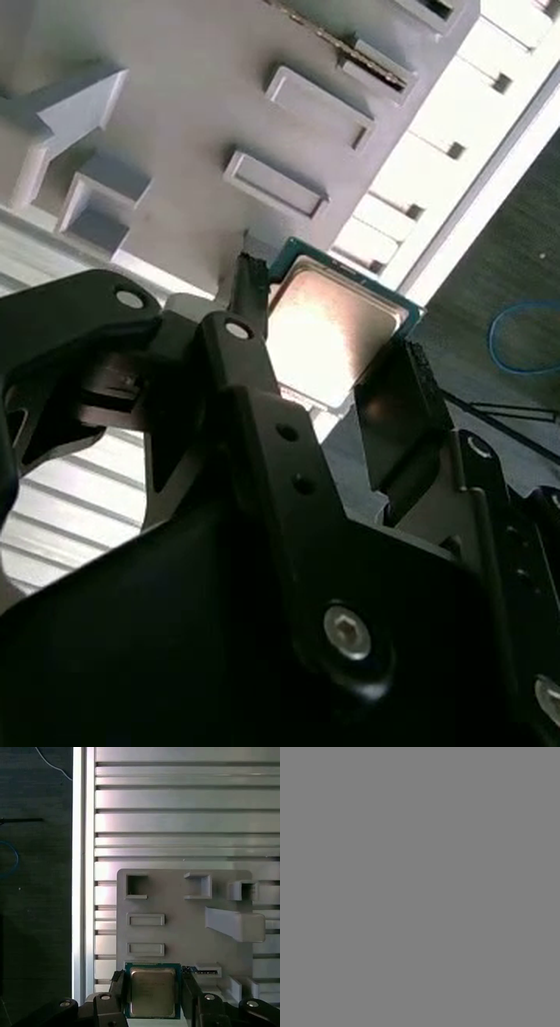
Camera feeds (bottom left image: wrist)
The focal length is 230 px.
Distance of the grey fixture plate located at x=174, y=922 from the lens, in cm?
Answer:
About 36.8 centimetres.
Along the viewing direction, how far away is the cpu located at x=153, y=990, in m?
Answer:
About 0.147 metres.
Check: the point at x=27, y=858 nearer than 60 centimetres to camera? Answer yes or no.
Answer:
No.
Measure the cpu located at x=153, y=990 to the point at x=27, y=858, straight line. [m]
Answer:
About 1.278 metres.
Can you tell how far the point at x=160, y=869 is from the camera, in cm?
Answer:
About 37.2 centimetres.
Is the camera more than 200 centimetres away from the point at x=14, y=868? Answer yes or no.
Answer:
No.
